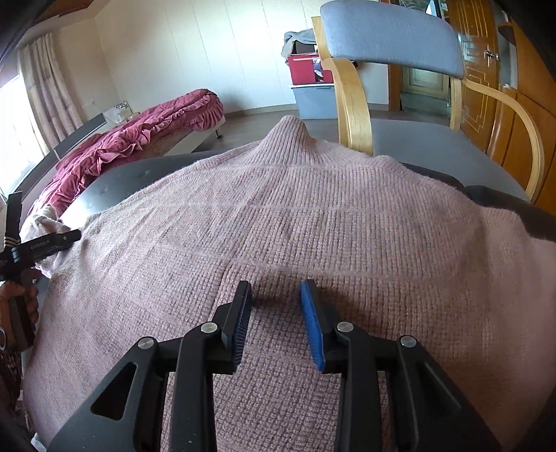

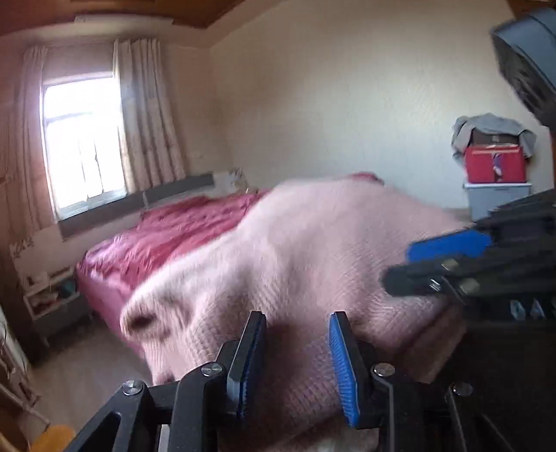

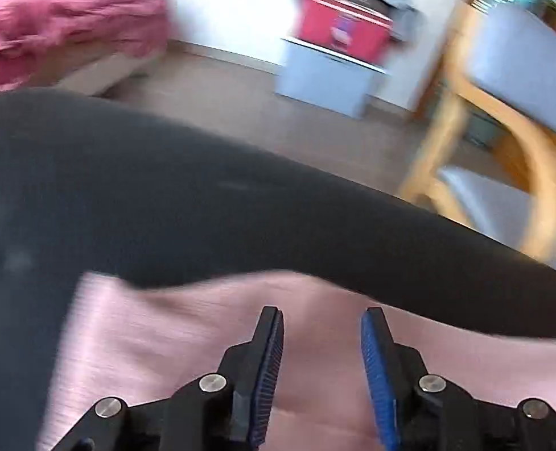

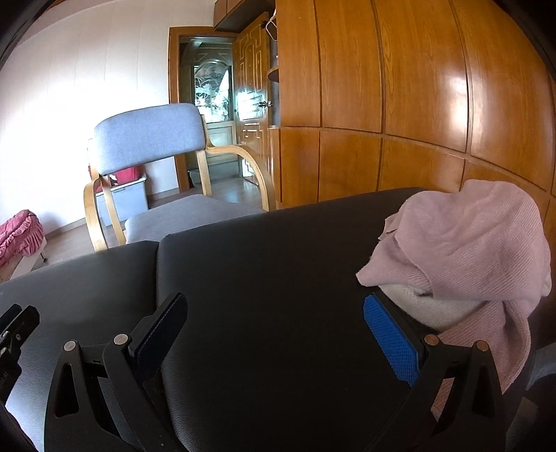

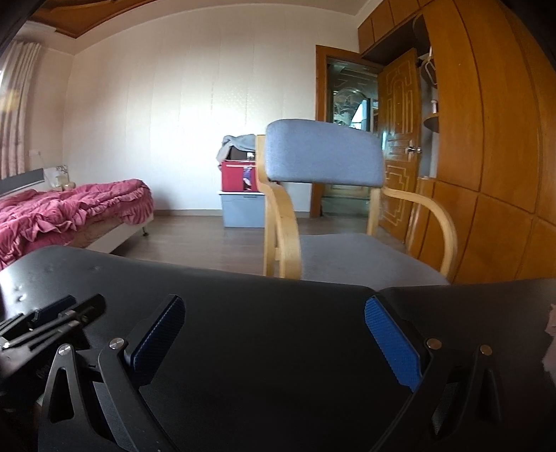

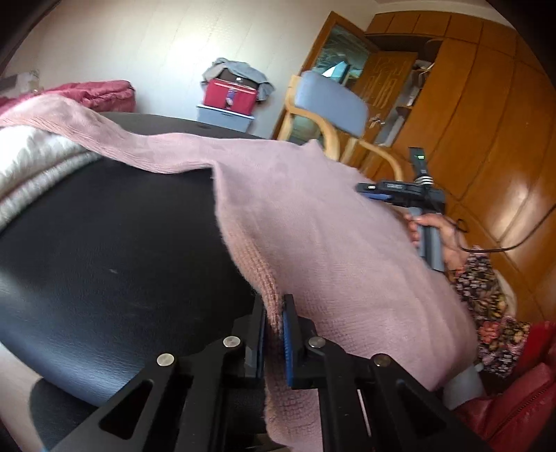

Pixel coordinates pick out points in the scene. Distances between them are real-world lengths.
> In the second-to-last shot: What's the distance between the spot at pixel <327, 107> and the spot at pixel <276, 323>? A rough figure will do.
Just about 250 cm.
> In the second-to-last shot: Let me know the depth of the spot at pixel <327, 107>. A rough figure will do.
Looks like 219 cm.
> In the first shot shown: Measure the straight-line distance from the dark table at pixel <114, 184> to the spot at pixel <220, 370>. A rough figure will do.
Straight line: 48 cm.
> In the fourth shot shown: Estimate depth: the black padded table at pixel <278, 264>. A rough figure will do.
Estimated at 29 cm.
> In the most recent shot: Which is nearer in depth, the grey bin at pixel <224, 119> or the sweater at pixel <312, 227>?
Should be the sweater.
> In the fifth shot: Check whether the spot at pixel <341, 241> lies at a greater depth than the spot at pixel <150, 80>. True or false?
False.
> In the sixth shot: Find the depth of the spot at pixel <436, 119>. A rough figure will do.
It's 103 cm away.
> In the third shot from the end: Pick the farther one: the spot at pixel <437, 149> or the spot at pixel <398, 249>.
Farther: the spot at pixel <437, 149>
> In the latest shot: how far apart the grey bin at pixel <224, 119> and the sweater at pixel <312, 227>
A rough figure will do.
approx 208 cm
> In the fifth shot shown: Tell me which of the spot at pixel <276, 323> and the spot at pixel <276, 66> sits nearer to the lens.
The spot at pixel <276, 323>, by the look of it.
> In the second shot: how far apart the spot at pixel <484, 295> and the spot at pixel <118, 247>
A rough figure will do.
They're about 162 cm apart.
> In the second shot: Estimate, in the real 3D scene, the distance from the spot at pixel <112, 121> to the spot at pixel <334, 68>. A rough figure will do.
Estimated: 234 cm.
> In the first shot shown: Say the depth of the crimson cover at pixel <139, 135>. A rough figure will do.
Its depth is about 96 cm.
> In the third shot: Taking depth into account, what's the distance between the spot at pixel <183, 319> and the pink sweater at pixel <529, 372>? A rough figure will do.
19 cm
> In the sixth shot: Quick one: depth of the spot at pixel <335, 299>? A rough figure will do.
Its depth is about 15 cm.
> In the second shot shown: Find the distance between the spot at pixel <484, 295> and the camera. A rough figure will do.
I'd say 8 cm.
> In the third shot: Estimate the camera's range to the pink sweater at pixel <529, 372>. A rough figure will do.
Approximately 15 cm.
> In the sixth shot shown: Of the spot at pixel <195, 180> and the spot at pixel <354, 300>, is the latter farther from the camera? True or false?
False.
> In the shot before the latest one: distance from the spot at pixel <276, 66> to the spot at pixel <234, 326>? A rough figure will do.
That's roughly 257 cm.
